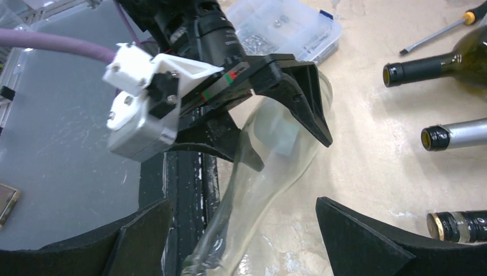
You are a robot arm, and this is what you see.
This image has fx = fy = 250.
1. Would a person facing the camera need to reach to their right to get the dark bottle near (453, 226)?
no
2. From the camera's view, if a tape measure were pulled out from the gripper to reach the wine bottle near (460, 64), which way would it extend, left or right?
right
